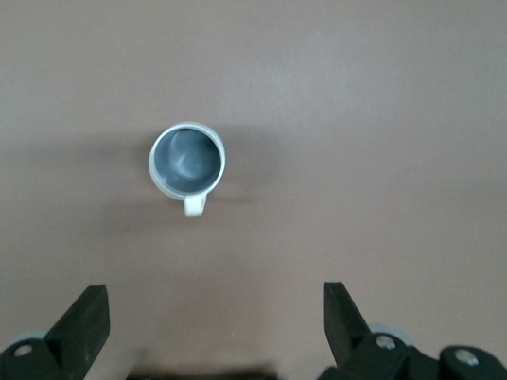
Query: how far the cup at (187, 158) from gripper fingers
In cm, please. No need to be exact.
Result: about 34cm
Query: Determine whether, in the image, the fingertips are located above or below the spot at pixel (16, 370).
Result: above
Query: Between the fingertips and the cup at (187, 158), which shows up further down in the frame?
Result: the fingertips
